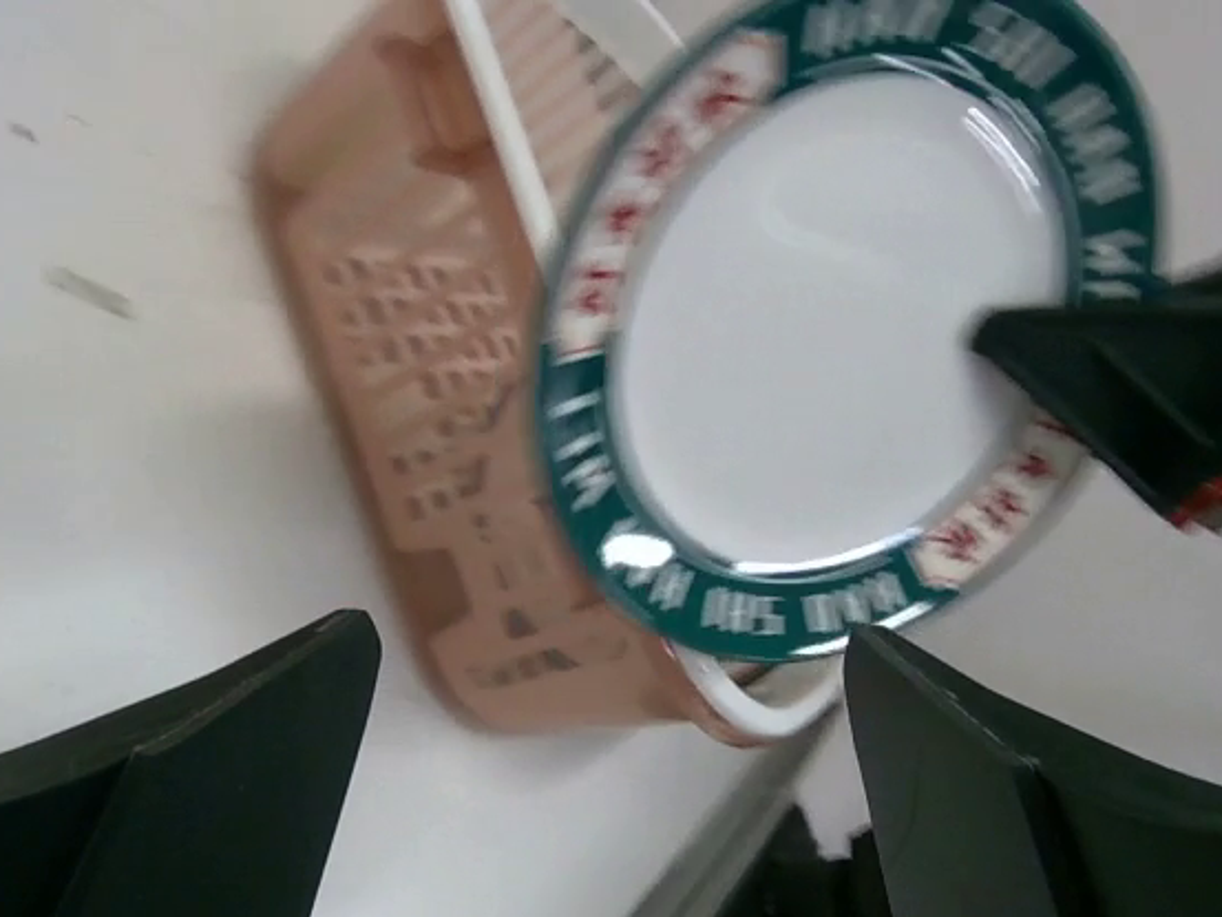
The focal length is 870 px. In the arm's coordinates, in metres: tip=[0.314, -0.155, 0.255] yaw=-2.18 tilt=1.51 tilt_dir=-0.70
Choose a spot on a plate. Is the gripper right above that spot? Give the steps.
Plate: pixel (785, 458)
Where the gripper would land: (8, 834)
Gap right in the picture ≈ 0.089 m
Gap up in the picture ≈ 0.098 m
Picture right, in the arm's axes = (cos(yaw), sin(yaw)) = (cos(-2.18), sin(-2.18)) = (-0.572, -0.820)
Picture up, in the arm's axes = (-sin(yaw), cos(yaw)) = (0.820, -0.572)
Move = gap right × picture right + gap up × picture up = 0.089 × (-0.572, -0.820) + 0.098 × (0.820, -0.572) = (0.029, -0.129) m
New position = tip + move = (0.314, -0.155) + (0.029, -0.129) = (0.343, -0.284) m
Length of the move = √(0.029² + (-0.129)²) = 0.132 m
Lined up (within 0.02 m)? 0.132 ≥ 0.02, so no
